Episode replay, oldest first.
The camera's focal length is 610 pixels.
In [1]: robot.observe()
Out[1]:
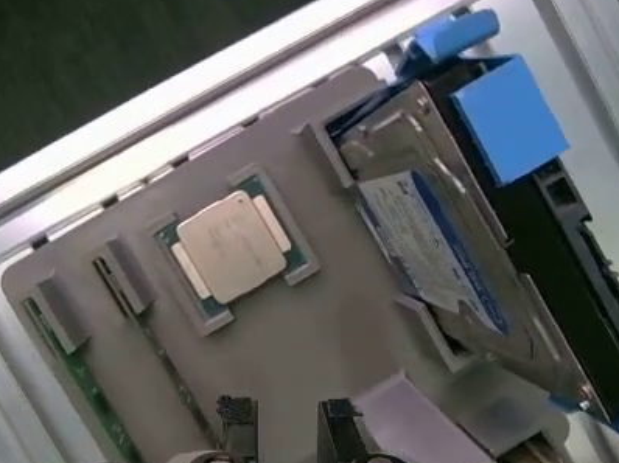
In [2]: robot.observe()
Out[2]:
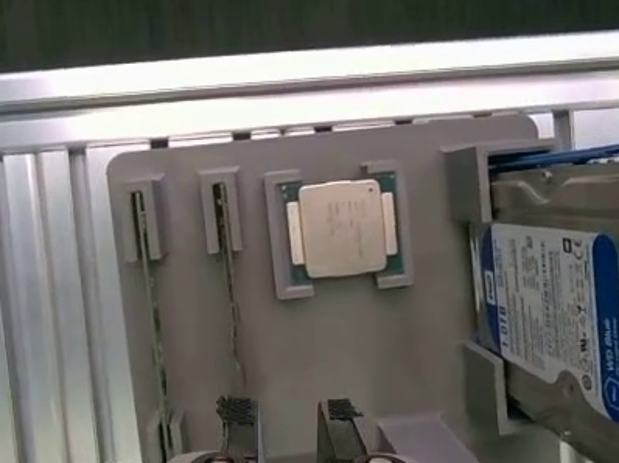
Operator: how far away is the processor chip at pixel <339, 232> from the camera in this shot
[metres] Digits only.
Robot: 0.281
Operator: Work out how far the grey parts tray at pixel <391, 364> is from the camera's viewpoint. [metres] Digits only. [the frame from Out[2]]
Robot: 0.301
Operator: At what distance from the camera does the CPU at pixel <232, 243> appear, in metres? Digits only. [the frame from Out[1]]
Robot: 0.280
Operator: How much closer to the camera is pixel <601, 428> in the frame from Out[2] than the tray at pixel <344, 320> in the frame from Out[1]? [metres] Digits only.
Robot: 0.097
